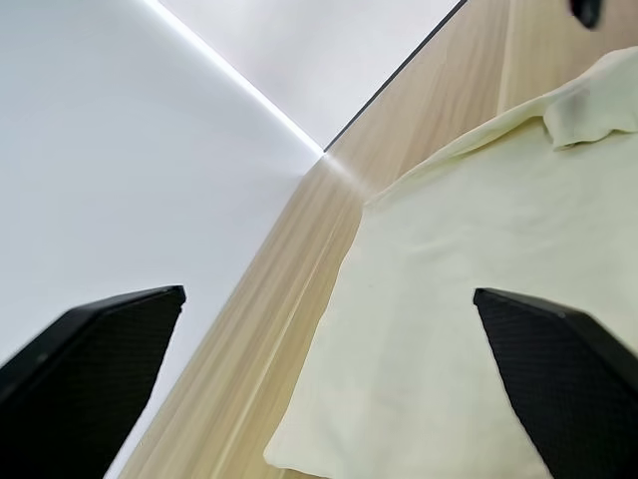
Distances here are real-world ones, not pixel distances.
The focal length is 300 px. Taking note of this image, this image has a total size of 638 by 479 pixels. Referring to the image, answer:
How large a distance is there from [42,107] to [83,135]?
0.253 feet

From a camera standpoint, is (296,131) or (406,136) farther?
(296,131)

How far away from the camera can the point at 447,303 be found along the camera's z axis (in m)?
0.186

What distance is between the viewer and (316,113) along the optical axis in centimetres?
87.6

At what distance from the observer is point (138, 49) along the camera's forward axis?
698 millimetres

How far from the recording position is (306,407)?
0.769ft

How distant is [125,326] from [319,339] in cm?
22.3

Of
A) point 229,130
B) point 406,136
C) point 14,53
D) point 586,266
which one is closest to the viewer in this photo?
point 586,266

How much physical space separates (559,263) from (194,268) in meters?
0.669

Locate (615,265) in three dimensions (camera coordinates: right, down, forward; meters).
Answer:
(0.123, 0.002, 0.126)

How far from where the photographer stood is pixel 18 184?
1.719 ft

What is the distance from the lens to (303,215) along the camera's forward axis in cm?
61.9

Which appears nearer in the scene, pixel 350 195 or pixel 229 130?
pixel 350 195

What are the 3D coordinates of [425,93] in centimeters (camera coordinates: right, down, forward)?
(15.0, -25.0, 45.2)

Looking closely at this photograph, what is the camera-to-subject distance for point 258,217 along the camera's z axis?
0.792 m

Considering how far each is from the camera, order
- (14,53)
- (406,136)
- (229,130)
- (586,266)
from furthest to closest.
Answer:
(229,130), (14,53), (406,136), (586,266)

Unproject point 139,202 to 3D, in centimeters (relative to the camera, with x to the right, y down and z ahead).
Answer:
(-39.3, -12.5, 63.9)

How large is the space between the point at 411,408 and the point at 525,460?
0.193 ft

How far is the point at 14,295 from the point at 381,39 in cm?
89.1

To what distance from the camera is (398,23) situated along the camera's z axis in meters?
0.668

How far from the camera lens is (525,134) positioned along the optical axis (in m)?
0.218

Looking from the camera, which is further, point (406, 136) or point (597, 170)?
point (406, 136)

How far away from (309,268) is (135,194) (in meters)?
0.467
